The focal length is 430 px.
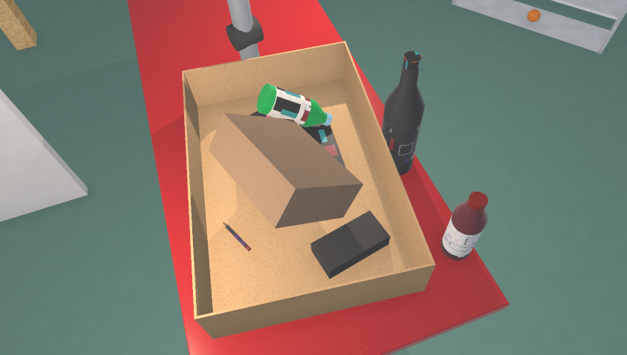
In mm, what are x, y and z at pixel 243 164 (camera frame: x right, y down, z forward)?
(-126, -23, 776)

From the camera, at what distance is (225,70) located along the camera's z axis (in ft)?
3.426

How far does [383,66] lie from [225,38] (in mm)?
1182

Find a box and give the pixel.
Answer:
(283,169)

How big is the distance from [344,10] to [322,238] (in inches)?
80.99

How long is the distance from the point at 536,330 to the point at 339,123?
41.03 inches

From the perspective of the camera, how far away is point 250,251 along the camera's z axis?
873mm

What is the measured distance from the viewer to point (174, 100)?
1.139 metres

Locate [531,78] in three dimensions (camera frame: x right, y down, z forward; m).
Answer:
(1.094, -0.498, 2.156)

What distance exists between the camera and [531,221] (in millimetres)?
1705

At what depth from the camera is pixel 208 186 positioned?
3.185 feet

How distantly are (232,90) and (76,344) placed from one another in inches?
44.16

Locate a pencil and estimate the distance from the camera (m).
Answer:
(236, 237), 0.886 m

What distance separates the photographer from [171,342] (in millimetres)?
1517

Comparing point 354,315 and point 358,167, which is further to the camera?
point 358,167

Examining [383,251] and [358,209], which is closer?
[383,251]

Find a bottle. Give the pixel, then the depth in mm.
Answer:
[465, 227], 739 mm

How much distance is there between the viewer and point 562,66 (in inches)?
86.28

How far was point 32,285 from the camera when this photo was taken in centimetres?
167.0

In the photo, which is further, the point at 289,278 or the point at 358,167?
the point at 358,167
